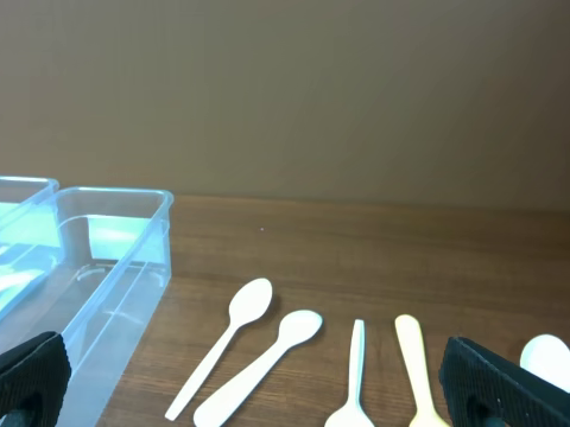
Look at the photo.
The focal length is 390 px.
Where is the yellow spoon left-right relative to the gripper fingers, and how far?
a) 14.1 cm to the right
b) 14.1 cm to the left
a
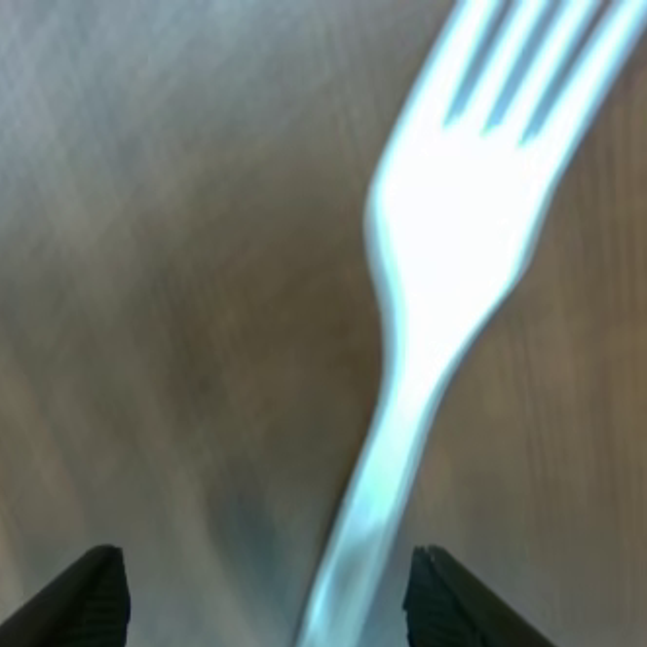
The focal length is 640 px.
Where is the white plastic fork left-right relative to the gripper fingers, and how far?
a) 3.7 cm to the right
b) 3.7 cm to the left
a
